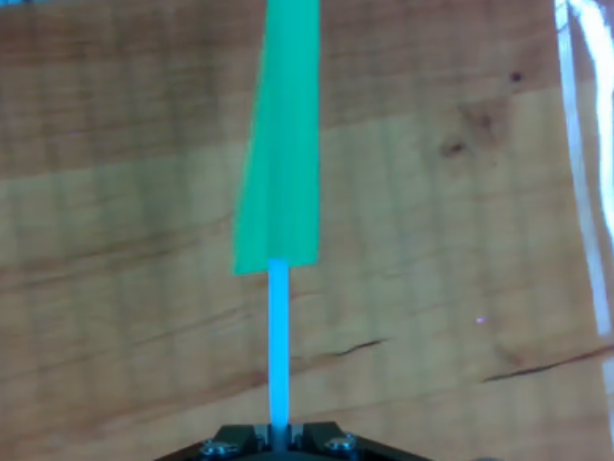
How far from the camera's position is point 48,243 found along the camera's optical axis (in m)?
0.674

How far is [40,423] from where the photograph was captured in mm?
667

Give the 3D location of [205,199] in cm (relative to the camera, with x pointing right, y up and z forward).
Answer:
(-9.8, 3.0, 69.1)

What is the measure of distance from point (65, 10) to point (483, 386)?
54.8 centimetres

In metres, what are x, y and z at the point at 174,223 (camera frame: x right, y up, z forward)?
(-0.129, 0.007, 0.687)

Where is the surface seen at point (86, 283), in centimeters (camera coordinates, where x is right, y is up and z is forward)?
(-21.2, -5.1, 67.6)

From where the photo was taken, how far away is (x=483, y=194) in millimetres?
719

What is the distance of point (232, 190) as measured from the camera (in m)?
0.693

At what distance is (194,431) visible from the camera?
0.683 m

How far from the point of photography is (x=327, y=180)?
704mm

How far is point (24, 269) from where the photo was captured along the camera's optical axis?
0.671 metres

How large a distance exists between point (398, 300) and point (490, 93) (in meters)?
0.225

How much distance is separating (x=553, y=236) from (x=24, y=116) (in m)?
0.530

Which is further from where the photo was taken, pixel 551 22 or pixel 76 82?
pixel 551 22

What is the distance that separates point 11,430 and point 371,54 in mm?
501

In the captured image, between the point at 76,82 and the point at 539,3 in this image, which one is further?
the point at 539,3

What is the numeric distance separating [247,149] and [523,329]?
328 millimetres

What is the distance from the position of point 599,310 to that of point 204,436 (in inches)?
16.26

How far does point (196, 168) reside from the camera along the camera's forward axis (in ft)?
2.267

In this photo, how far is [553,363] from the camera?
721 mm
